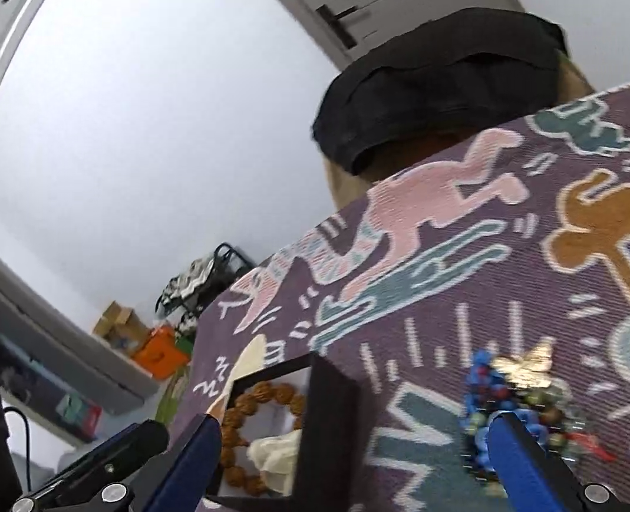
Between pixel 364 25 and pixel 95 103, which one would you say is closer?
pixel 364 25

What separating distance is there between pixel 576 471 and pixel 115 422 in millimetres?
3533

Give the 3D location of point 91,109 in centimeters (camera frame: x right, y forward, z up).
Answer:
(-119.3, 156.4, 82.8)

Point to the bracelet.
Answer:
(253, 426)

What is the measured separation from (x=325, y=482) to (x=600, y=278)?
24.3 cm

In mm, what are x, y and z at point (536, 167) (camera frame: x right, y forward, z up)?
(233, 333, 106)

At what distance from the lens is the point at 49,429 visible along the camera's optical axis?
208.4 cm

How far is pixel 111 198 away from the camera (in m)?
1.875

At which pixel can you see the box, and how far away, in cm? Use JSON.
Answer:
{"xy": [330, 432], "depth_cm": 23.2}

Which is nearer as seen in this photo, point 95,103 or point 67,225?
point 95,103

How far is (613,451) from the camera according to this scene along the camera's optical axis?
0.406ft

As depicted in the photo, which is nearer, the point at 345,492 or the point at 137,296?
the point at 345,492

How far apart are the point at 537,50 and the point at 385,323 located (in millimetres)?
499

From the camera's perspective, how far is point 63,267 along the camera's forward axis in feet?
7.147

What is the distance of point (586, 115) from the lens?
313mm

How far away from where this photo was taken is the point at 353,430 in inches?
10.01

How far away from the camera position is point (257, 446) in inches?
9.95

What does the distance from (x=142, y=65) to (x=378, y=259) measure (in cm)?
169.0

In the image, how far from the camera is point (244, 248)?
2039 millimetres
